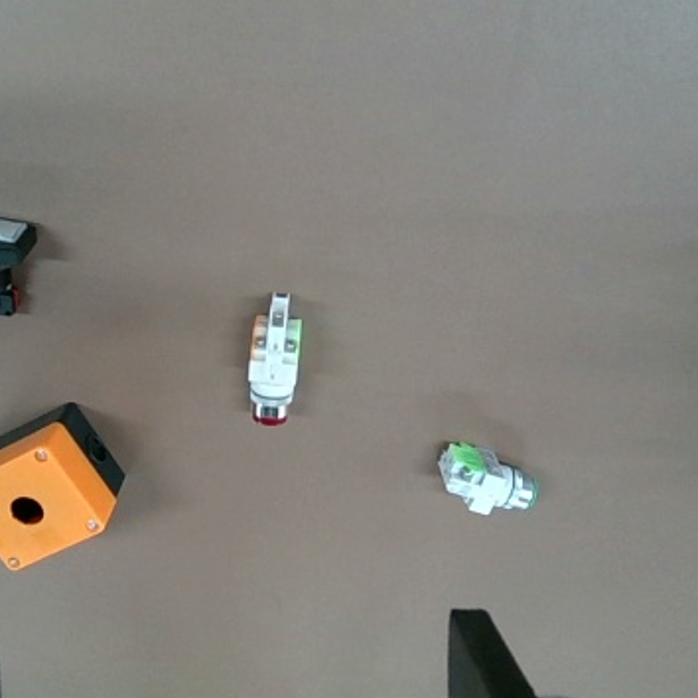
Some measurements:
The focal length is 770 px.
Is the orange box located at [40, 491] on the left or right of the gripper as seen in the photo?
Answer:
left
Please tell me the depth of the orange box as seen from the camera. Round it. Say it as you would aloud.
Answer:
forty-eight centimetres
